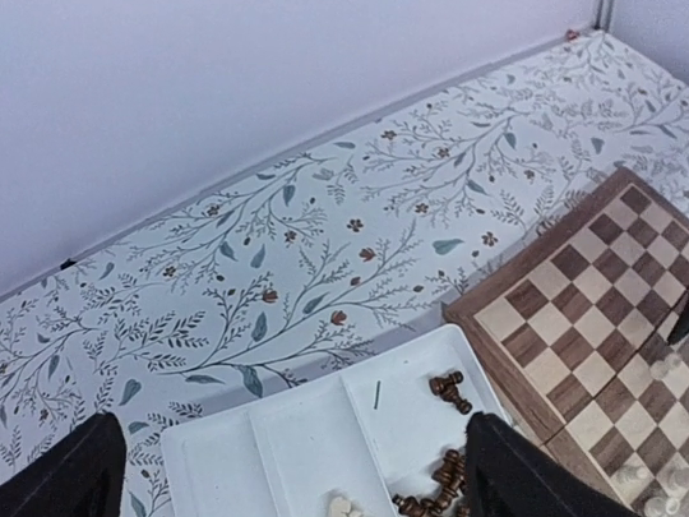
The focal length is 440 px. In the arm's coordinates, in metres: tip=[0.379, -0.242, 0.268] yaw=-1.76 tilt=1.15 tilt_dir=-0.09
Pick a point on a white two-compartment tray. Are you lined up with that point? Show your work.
White two-compartment tray: at (260, 467)
Going straight down, the gripper lands at: (365, 498)
Error right in the picture ≈ -0.085 m
Error up in the picture ≈ 0.030 m
Picture right, in the arm's axes = (cos(yaw), sin(yaw)) = (cos(-1.76), sin(-1.76)) = (-0.188, -0.982)
Picture up, in the arm's axes = (-sin(yaw), cos(yaw)) = (0.982, -0.188)
Move = error right × picture right + error up × picture up = -0.085 × (-0.188, -0.982) + 0.030 × (0.982, -0.188) = (0.045, 0.078) m
New position = tip + move = (0.379, -0.242) + (0.045, 0.078) = (0.424, -0.164) m
Distance to move = √(0.045² + 0.078²) = 0.090 m
Lined up (within 0.02 m)? 0.090 ≥ 0.02, so no
